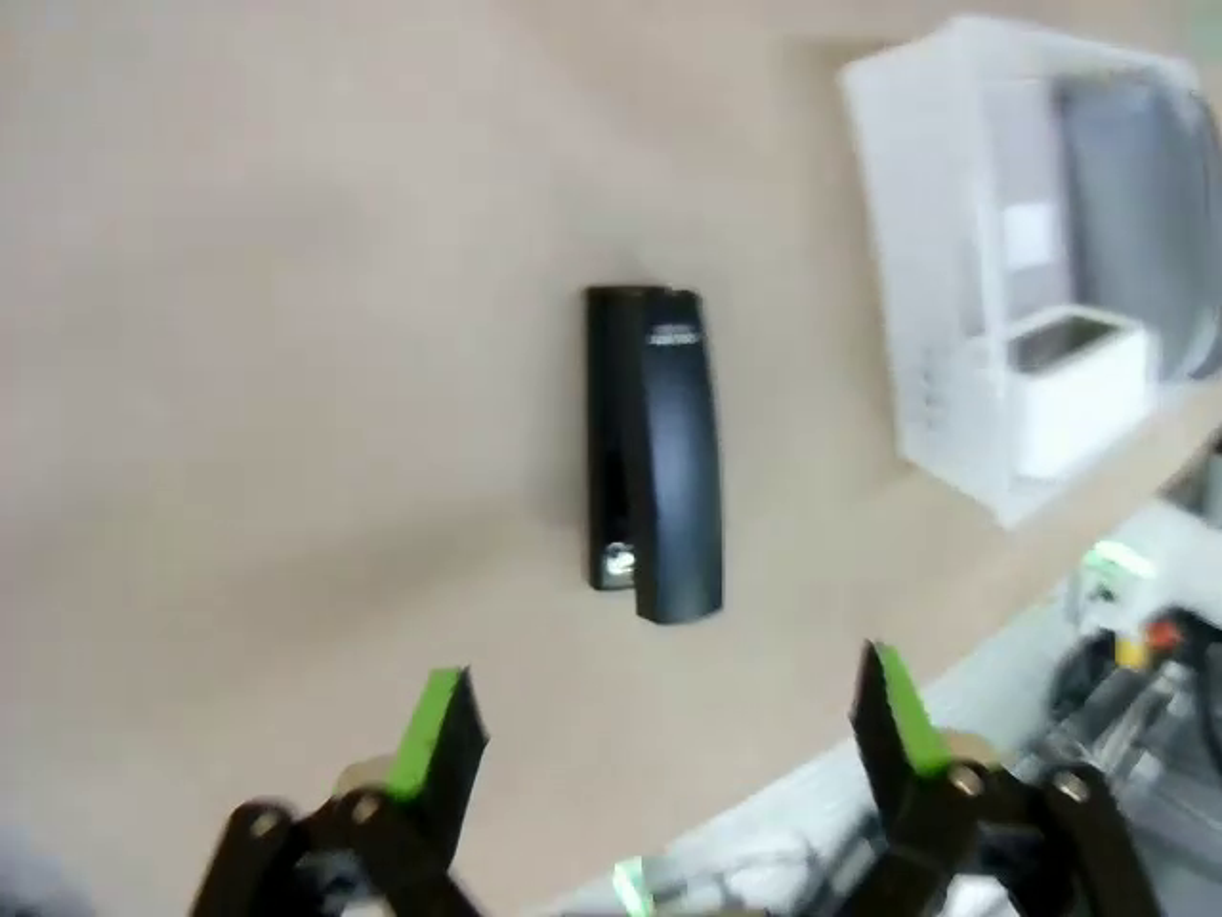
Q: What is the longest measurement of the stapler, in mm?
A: 115 millimeters.
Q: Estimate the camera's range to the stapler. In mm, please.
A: 224 millimeters.
